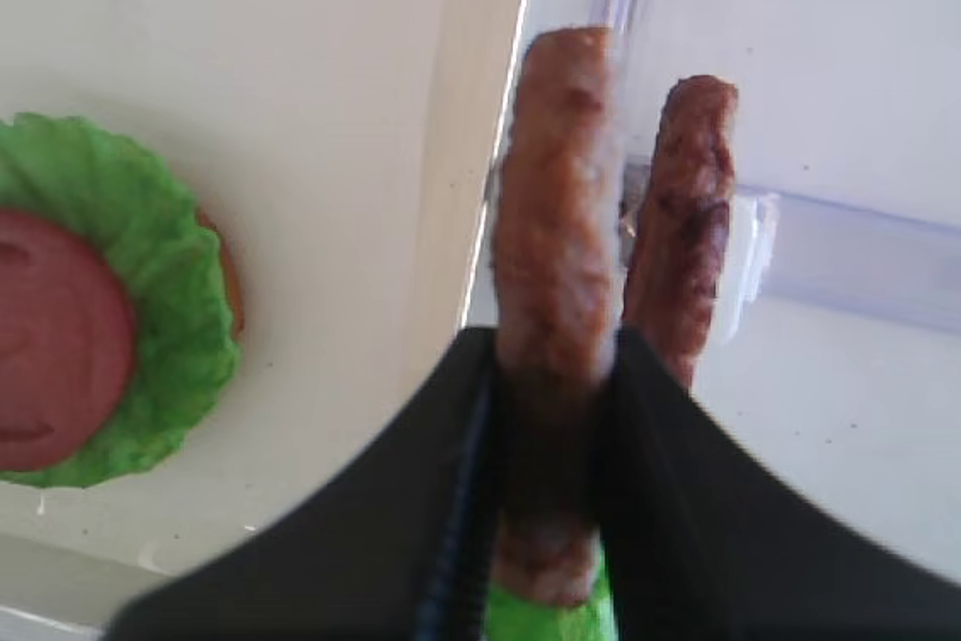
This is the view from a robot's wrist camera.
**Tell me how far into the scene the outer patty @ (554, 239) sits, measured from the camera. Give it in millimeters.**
approximately 100 millimeters

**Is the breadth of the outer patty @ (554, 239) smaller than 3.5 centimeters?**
yes

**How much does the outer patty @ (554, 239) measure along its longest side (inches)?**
approximately 3.1 inches

